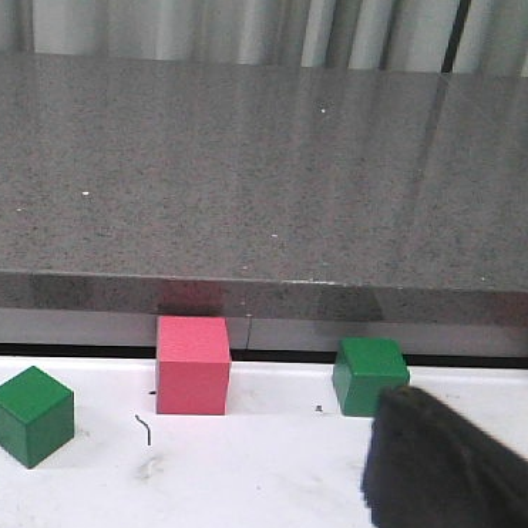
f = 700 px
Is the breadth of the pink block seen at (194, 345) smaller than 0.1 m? Yep
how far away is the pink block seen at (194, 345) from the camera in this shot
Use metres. Somewhere near 0.582 m.
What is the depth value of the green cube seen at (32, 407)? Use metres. The camera is 0.528 m from the green cube seen at (32, 407).
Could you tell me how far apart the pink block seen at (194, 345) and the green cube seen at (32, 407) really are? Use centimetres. ~14.2 cm
